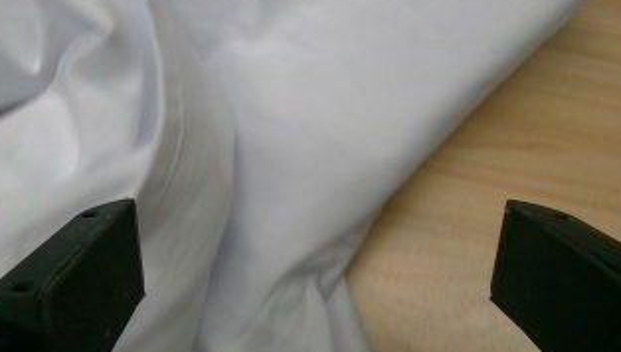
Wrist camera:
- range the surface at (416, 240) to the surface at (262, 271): 5.7cm
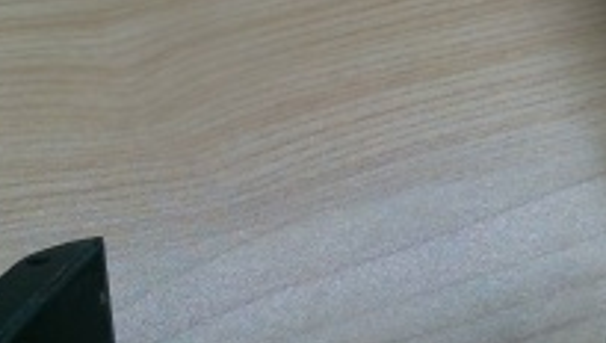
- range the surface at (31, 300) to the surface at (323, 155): 7.2cm
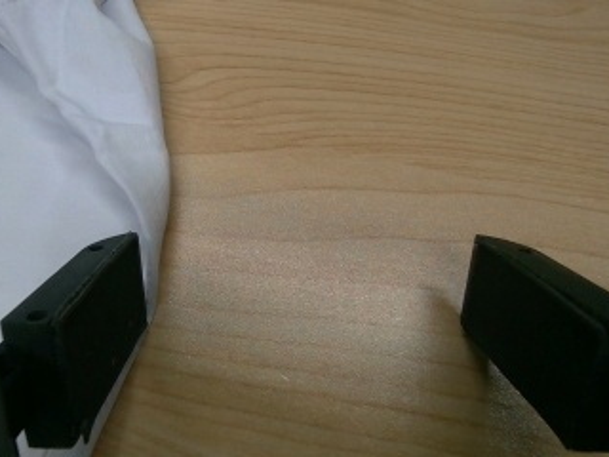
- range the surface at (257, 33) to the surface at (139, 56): 5.1cm
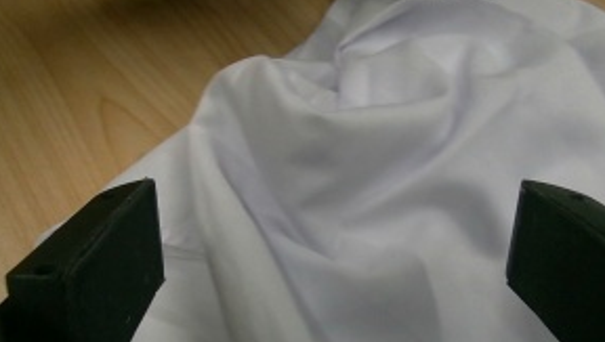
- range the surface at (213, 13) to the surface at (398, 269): 14.2cm
